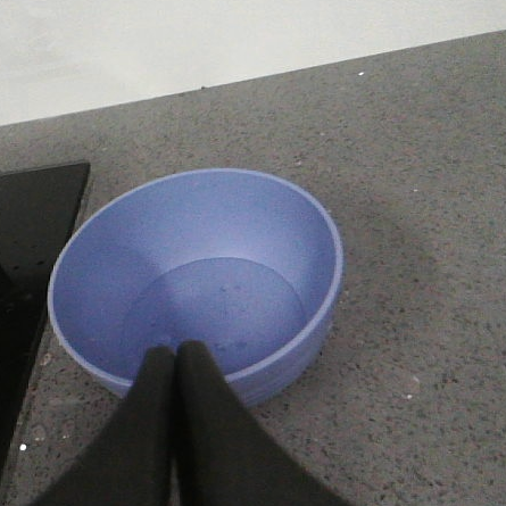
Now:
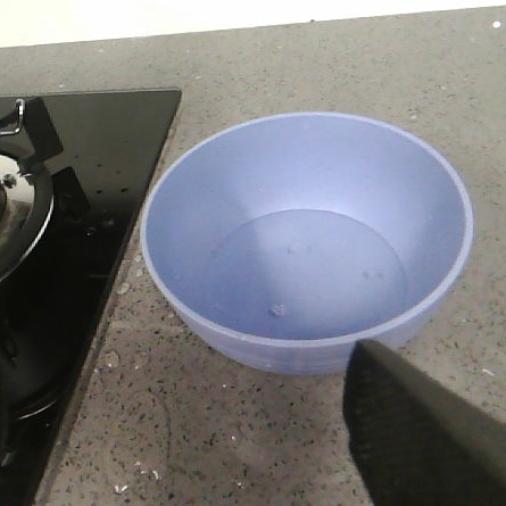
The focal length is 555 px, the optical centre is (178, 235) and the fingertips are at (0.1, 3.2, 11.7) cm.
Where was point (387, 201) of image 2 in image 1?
[277, 241]
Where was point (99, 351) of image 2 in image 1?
[25, 427]
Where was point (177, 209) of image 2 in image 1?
[85, 275]
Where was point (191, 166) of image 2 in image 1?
[93, 232]
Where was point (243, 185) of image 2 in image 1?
[149, 244]
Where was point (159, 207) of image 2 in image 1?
[66, 275]
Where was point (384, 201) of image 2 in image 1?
[275, 241]
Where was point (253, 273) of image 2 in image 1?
[166, 325]
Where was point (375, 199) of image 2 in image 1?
[267, 240]
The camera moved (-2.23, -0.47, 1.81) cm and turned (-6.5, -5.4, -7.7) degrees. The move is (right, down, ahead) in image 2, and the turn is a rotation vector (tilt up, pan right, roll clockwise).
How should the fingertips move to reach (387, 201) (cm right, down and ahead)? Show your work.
Same point in image 1: (277, 241)
Lens distortion: small
Without the rotation = (277, 241) rotated by (6.5, 5.4, 7.7) degrees = (335, 195)
Shift in x = 335 − 387 = -52 px
Pixels from centre = 335 − 178 = 157 px
Depth = (focal length × move right − pixels from centre × move ahead) ÷ shift = (555 × (-2.23) − 157 × 1.81) ÷ (-52) = (-1237.65 − 284.17) ÷ (-52) = -1521.82 ÷ (-52) = 29.3 cm
Right of the camera = (x − centre x) × depth ÷ focal length = (387 − 178) × 29.3 ÷ 555 = 11.0 cm
Down from the camera = (y − centre y) × depth ÷ focal length = (201 − 235) × 29.3 ÷ 555 = -1.8 cm
From the fingertips = (right, down, depth) − fingertips = (11.0, -1.8, 29.3) − (0.1, 3.2, 11.7) = (10.9, -5.0, 17.6) cm
If I closed now, would that point be between the fingertips? no
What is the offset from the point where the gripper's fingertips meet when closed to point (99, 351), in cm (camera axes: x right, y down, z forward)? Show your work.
Same point in image 1: (25, 427)
Lens distortion: small
Without the rotation = (25, 427) rotated by (6.5, 5.4, 7.7) degrees = (65, 338)
Shift in x = 65 − 99 = -34 px
Pixels from centre = 65 − 178 = -113 px
Depth = (focal length × move right − pixels from centre × move ahead) ÷ shift = (555 × (-2.23) − (-113) × 1.81) ÷ (-34) = (-1237.65 − (-204.53)) ÷ (-34) = -1033.12 ÷ (-34) = 30.4 cm
Right of the camera = (x − centre x) × depth ÷ focal length = (99 − 178) × 30.4 ÷ 555 = -4.3 cm
Down from the camera = (y − centre y) × depth ÷ focal length = (351 − 235) × 30.4 ÷ 555 = 6.4 cm
From the fingertips = (right, down, depth) − fingertips = (-4.3, 6.4, 30.4) − (0.1, 3.2, 11.7) = (-4.4, 3.2, 18.7) cm
If I closed now, would that point be between the fingertips? no
